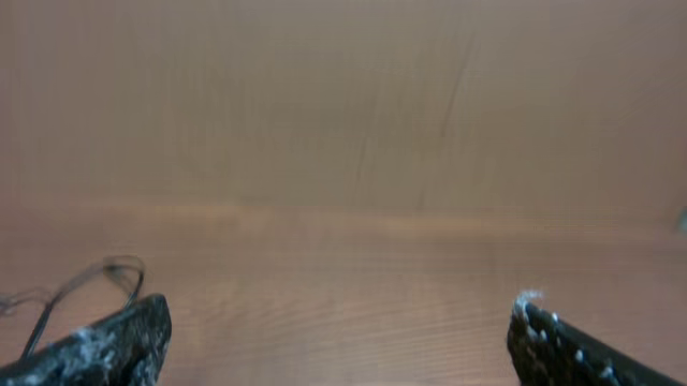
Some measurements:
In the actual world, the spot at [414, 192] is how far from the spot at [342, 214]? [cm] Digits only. 15.8
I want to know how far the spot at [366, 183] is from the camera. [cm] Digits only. 69.1
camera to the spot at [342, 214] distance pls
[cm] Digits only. 68.0
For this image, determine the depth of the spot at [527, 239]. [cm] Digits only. 69.8
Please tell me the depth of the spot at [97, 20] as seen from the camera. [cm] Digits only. 50.1
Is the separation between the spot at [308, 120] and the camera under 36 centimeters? no
